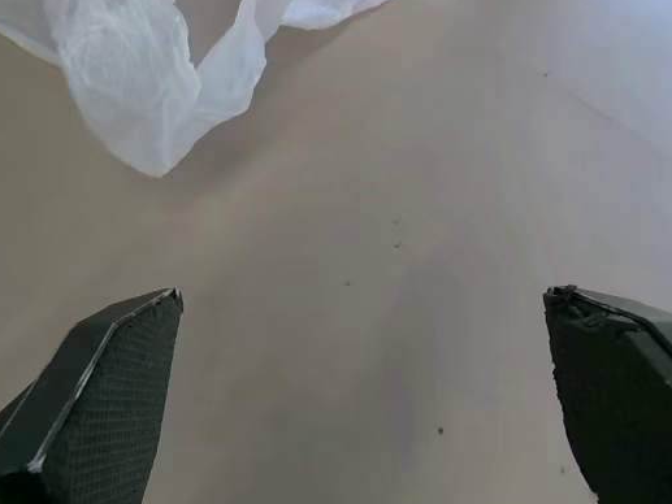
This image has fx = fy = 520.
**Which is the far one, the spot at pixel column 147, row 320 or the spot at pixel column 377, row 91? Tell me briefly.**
Probably the spot at pixel column 377, row 91.

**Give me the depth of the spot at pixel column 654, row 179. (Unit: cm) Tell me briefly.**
I'd say 26.5 centimetres.

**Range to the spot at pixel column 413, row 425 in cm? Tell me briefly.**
About 15.2 centimetres from the camera.

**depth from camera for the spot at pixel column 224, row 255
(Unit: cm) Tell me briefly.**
Roughly 17.5 centimetres.

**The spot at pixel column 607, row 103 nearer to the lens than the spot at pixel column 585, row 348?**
no

